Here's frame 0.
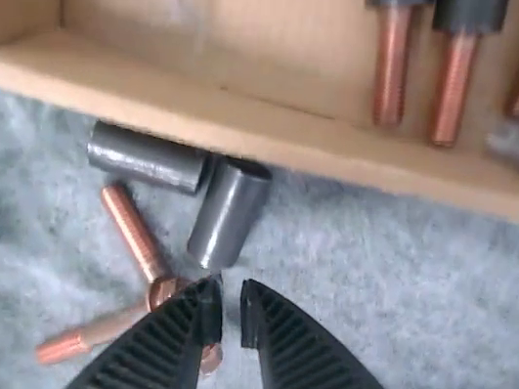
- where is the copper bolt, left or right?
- Right.
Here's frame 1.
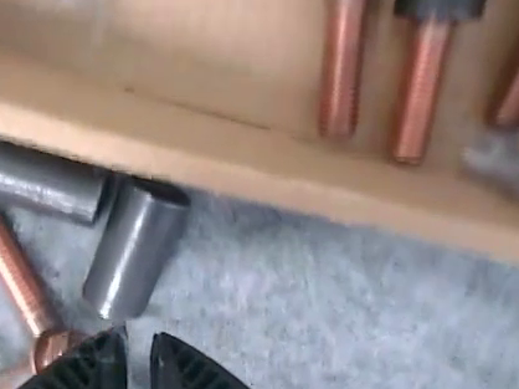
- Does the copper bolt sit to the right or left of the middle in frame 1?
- Right.
